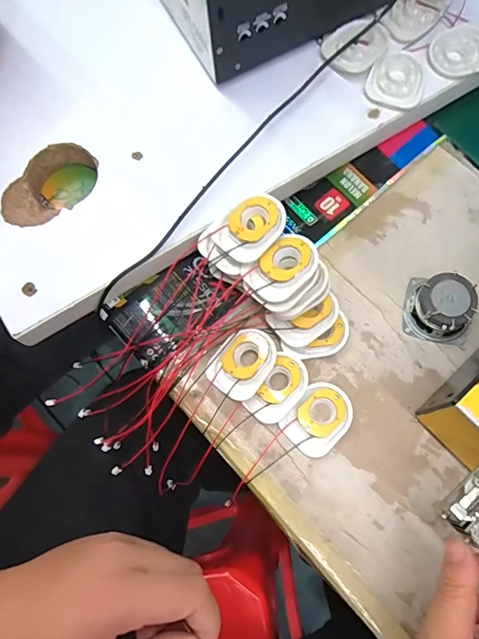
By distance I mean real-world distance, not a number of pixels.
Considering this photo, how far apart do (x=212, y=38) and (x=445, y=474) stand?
0.389 m

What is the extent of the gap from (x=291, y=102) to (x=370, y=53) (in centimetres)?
8.4

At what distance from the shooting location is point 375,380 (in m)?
0.348

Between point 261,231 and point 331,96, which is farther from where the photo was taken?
point 331,96

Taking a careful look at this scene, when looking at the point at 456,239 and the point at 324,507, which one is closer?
the point at 324,507

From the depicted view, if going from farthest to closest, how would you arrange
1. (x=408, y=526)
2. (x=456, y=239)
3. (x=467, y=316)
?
(x=456, y=239) → (x=467, y=316) → (x=408, y=526)

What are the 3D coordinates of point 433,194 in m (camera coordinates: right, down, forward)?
(0.178, -0.110, 0.397)

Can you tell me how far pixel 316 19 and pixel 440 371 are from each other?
319mm

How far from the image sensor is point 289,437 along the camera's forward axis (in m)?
0.330

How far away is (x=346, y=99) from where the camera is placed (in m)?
0.398

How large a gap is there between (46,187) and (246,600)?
479mm

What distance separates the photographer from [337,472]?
322 mm

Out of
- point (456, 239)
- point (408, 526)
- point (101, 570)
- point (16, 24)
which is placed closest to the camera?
point (101, 570)

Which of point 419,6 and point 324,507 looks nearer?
point 324,507

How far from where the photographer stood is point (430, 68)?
0.405 m

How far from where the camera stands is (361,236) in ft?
1.292

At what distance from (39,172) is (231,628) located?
49.2 cm

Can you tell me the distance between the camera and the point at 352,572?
11.64 inches

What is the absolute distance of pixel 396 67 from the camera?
407mm

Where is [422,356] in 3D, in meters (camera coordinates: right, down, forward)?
(0.155, 0.034, 0.352)

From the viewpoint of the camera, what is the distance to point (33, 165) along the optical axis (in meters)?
0.401

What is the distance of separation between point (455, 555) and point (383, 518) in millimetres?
75

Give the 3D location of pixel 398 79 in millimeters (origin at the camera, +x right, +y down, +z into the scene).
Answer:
(143, -208, 403)
